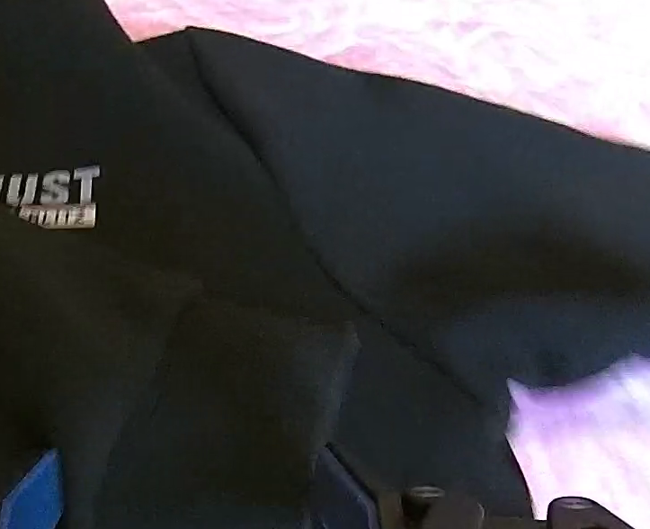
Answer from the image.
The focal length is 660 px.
Range to point 510,461?
223 mm
Range to point 630,494?
224 mm
Range to point 388,392?
232 mm
Range to point 139,507?
155 mm
Range to point 278,120?
292 mm
Range to point 216,40?
320 mm
Please determine how far apart point 139,507 and point 510,461 are.
131 mm
